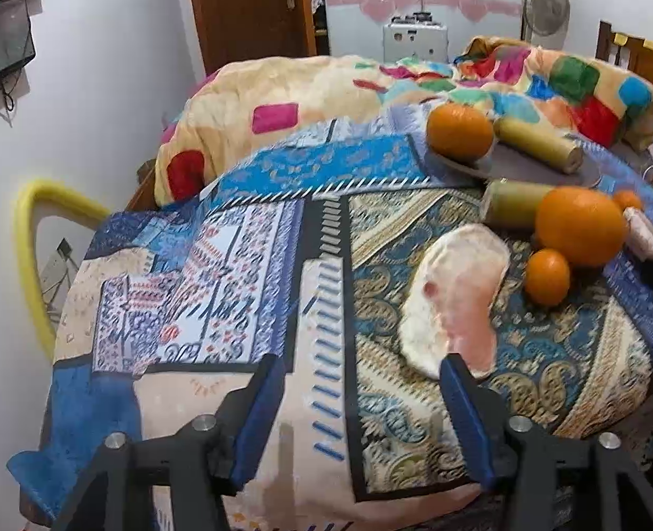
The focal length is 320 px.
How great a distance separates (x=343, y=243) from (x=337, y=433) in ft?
0.452

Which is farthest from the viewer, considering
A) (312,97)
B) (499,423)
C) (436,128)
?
(312,97)

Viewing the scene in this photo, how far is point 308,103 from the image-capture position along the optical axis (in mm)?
583

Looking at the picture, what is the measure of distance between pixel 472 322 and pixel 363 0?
7.144 ft

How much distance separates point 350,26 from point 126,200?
5.443 ft

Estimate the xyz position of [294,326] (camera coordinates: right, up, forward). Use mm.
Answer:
(-19, -35, 186)

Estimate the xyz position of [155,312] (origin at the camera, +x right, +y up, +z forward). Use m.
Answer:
(-0.187, -0.048, 0.312)

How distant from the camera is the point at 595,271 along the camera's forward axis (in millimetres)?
173

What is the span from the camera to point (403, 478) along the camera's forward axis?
0.121m

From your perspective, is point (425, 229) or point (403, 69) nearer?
point (425, 229)

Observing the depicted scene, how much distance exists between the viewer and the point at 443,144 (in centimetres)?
27.3

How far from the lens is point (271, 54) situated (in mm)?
2210

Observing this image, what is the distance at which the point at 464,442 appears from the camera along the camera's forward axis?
3.06 inches

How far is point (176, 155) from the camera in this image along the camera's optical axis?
0.611 metres

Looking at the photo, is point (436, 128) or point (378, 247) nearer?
point (378, 247)

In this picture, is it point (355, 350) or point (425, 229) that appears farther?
point (425, 229)

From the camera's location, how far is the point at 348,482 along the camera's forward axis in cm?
12.3

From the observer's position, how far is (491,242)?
18.7cm

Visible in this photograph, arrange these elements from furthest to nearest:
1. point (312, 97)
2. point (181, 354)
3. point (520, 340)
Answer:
point (312, 97)
point (181, 354)
point (520, 340)

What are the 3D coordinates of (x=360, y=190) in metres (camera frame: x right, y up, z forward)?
(0.030, 0.068, 0.285)

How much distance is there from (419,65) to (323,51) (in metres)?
1.133

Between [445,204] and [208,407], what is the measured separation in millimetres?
228

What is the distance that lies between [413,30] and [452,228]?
5.698 feet
